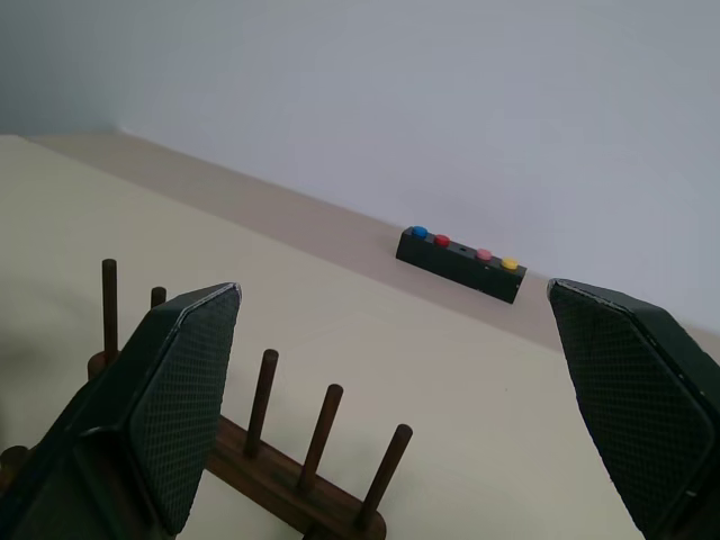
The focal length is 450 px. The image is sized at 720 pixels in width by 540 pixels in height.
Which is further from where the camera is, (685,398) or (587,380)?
(587,380)

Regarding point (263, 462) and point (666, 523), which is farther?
point (263, 462)

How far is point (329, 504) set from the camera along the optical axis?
0.234m

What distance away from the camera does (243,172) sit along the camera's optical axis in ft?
2.650

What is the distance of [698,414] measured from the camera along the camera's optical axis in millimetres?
60

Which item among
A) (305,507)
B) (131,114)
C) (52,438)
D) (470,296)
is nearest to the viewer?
(52,438)

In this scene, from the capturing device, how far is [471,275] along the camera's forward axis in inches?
23.23

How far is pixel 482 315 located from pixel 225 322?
0.464 m

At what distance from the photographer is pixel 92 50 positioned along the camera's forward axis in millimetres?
826

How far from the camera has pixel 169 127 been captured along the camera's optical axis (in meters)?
0.829

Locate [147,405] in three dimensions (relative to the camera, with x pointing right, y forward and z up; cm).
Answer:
(-2.9, 6.1, -1.9)

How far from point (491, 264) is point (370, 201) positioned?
24.9cm

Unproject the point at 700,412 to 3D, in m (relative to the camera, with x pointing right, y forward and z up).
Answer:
(0.048, 0.061, -0.020)

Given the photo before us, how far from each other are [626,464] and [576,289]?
0.109 feet

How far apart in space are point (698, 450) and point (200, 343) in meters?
0.078

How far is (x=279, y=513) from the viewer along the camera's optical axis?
237 millimetres

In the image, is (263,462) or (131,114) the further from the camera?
(131,114)

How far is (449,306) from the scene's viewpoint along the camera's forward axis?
52.6 centimetres

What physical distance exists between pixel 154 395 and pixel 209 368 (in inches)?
0.81

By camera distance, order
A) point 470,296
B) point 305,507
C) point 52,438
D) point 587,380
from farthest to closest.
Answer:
point 470,296
point 305,507
point 587,380
point 52,438

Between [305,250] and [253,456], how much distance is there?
0.366 m

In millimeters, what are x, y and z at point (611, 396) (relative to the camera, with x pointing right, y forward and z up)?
(45, 77, -22)

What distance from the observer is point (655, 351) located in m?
0.068
